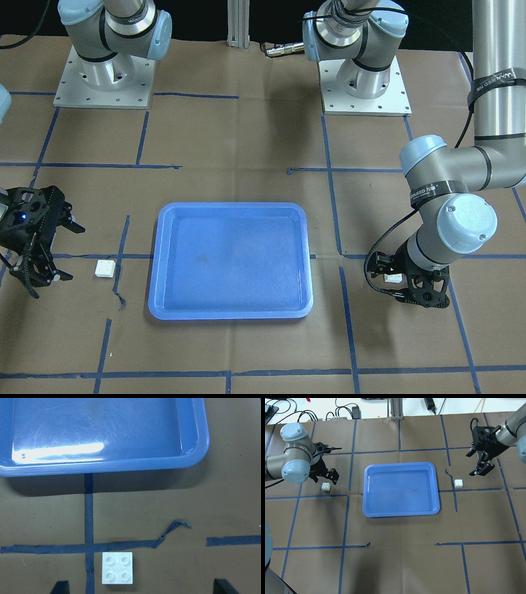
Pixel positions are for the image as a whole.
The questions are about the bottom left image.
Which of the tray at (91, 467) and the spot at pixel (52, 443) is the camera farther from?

It would be the spot at pixel (52, 443).

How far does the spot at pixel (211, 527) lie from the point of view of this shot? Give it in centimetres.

The spot at pixel (211, 527) sits about 28.0 centimetres away.

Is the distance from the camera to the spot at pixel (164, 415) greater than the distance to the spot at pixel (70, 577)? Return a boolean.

true

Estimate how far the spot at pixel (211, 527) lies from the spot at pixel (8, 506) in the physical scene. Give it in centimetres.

roughly 24.2 centimetres

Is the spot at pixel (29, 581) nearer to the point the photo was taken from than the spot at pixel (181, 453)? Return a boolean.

true

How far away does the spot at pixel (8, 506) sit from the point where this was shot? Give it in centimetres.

Looks like 28.0 centimetres.

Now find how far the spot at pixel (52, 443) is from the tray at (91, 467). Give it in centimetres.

8.2 centimetres or so.

